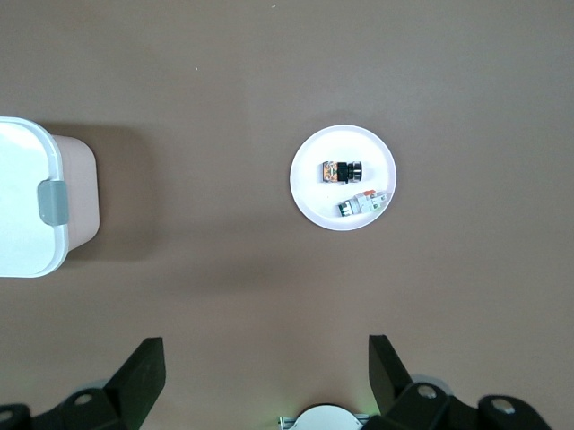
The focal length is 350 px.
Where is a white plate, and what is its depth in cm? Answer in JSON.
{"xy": [347, 143], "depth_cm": 60.8}
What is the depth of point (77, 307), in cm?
69.3
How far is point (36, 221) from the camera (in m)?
0.499
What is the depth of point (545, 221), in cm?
61.8
